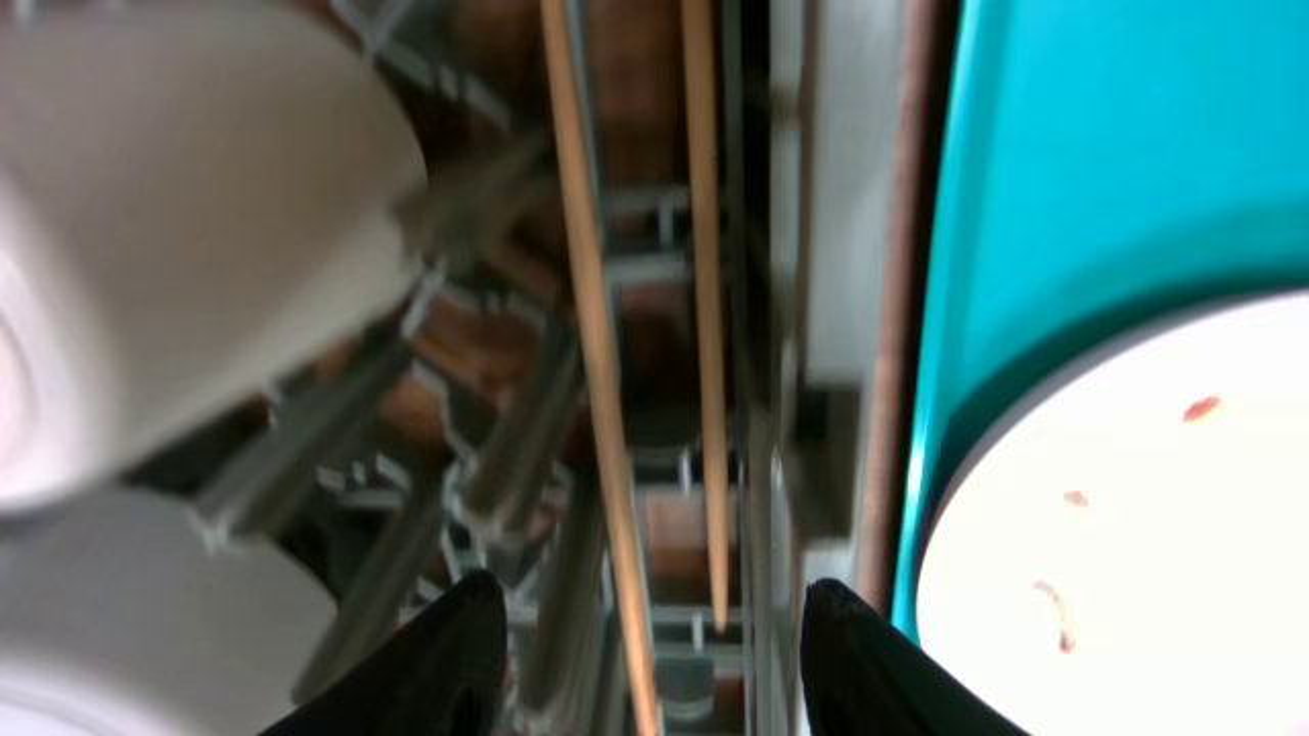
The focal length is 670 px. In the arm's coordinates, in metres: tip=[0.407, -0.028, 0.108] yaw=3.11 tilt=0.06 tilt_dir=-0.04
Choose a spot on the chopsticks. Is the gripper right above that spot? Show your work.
Chopsticks: pixel (590, 307)
Going straight down, the gripper lands at: (677, 334)
Error right in the picture ≈ -0.020 m
Error up in the picture ≈ 0.016 m
Picture right, in the arm's axes = (cos(yaw), sin(yaw)) = (cos(3.11), sin(3.11)) = (-1.000, 0.032)
Picture up, in the arm's axes = (-sin(yaw), cos(yaw)) = (-0.032, -1.000)
Move = error right · picture right + error up · picture up = -0.020 · (-1.000, 0.032) + 0.016 · (-0.032, -1.000) = (0.019, -0.017) m
New position = tip + move = (0.407, -0.028) + (0.019, -0.017) = (0.426, -0.045) m
Distance to move = √(0.019² + (-0.017)²) = 0.025 m
Lined up (within 0.02 m)? 0.025 ≥ 0.02, so no
